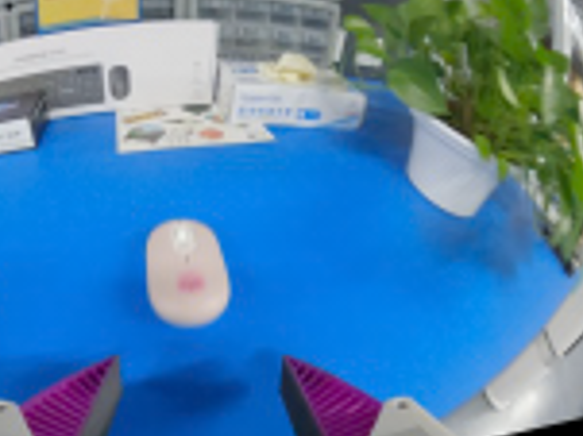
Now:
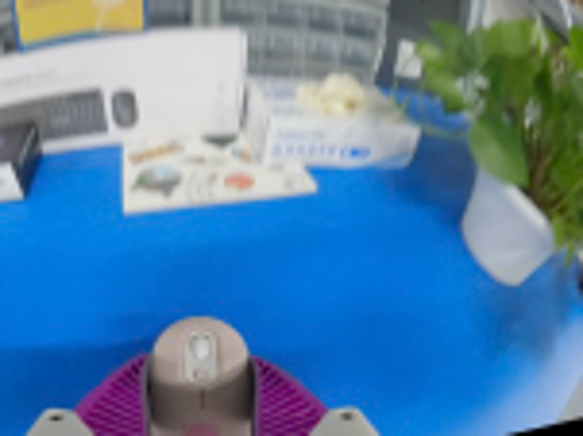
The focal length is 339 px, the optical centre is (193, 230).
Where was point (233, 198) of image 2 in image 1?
[206, 144]
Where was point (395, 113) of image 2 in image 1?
[343, 85]
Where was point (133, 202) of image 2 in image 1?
[124, 148]
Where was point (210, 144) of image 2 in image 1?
[188, 112]
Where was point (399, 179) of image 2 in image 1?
[350, 138]
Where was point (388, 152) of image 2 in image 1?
[337, 115]
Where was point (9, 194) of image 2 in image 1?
[23, 143]
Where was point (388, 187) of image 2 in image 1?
[339, 143]
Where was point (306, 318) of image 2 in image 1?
[264, 217]
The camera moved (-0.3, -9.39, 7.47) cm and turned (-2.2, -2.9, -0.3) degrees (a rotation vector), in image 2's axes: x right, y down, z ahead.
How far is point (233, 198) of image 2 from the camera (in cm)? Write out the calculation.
In image 1: (206, 144)
Lens distortion: small
Without the rotation = (206, 144) rotated by (2.2, 2.9, 0.3) degrees = (224, 130)
Disparity in y = 130 − 198 = -68 px
Pixels from centre = 130 − 230 = -100 px
Depth = (focal length × move down − pixels from centre × move ahead) / disparity = (339 × (-9.39) − (-100) × 7.47) / (-68) = (-3183.21 − (-747)) / (-68) = -2436.21 / (-68) = 35.8 cm
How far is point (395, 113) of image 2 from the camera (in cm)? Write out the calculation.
In image 1: (343, 85)
Lens distortion: too large to triangulate
Depth by eye ≈ 37.7 cm
